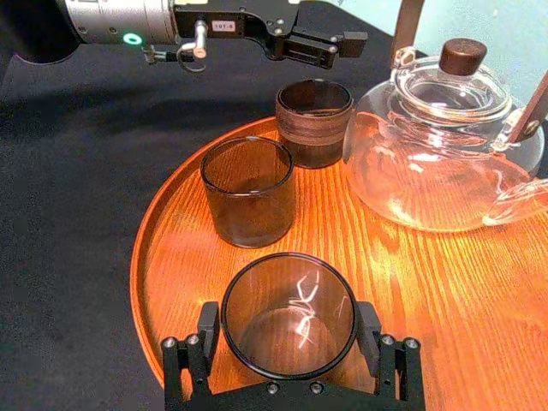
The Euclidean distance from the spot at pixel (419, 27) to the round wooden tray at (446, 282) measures 44.7 centimeters.
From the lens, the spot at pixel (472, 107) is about 22.1 centimeters away.
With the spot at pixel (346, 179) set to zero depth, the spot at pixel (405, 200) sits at -6.8 centimeters.
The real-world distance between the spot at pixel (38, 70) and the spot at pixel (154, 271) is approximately 46.7 centimeters.
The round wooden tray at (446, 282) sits 23.4 centimeters from the camera.
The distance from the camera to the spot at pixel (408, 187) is 24.0 centimeters.
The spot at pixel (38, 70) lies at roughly 51.7 centimeters from the camera.
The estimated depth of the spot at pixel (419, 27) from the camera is 51.4 centimeters.
